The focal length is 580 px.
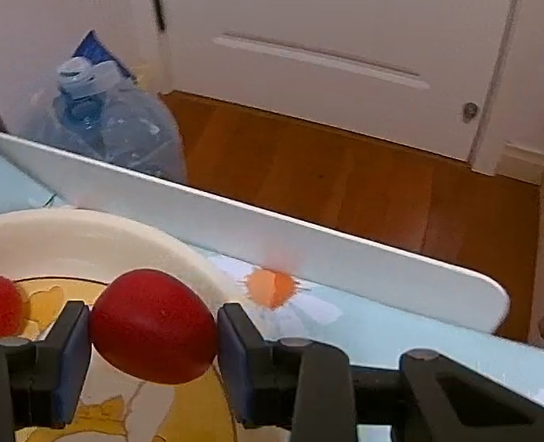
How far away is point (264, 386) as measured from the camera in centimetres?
9.9

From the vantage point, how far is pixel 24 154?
26.7 cm

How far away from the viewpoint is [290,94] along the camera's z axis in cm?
135.7

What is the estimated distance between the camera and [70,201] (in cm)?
27.4

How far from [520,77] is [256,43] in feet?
1.92

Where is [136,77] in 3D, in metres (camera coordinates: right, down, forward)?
(-0.327, -0.355, 1.382)

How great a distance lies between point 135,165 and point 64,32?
0.43 meters

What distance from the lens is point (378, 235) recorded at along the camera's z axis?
4.032 ft

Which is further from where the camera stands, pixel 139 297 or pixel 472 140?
pixel 472 140

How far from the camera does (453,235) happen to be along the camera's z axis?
1.23m

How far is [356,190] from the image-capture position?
1.30 metres

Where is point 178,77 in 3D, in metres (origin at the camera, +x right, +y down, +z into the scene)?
(-0.230, -0.362, 1.428)

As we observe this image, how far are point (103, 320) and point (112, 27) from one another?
1212mm

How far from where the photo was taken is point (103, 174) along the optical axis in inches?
10.06

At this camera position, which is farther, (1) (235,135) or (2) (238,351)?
(1) (235,135)

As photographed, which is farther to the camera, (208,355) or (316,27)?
(316,27)

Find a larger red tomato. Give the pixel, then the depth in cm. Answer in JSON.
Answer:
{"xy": [154, 325], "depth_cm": 13.1}

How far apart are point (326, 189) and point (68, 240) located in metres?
1.08
